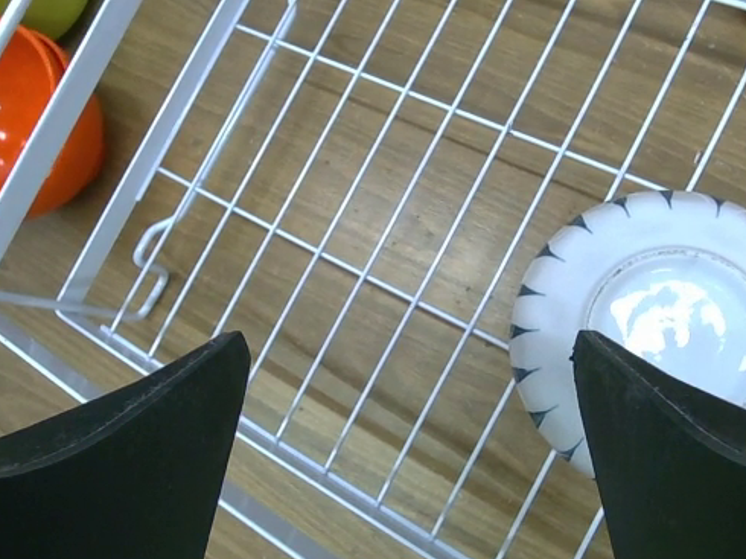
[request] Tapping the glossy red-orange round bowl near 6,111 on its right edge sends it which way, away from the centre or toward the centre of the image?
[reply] away from the centre
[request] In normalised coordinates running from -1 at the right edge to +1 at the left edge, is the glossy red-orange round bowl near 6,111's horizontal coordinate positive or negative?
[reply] positive
